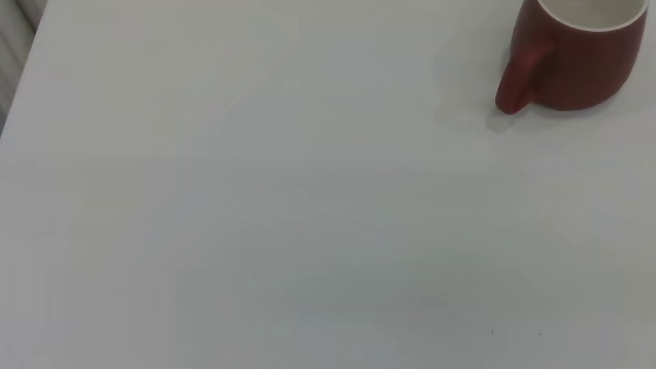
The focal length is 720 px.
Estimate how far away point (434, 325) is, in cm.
49.0
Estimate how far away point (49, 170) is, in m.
0.545
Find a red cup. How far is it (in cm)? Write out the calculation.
Pixel: (575, 66)
Edge pixels: (515, 25), (635, 58)
Size in pixels = √((635 - 515)² + (58 - 25)²) = 124 px
Physical size ≈ 8.9 cm
Distance = focal length × physical size / size in pixels = 720 × 8.9 / 124 = 51.7 cm
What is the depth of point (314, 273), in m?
0.507
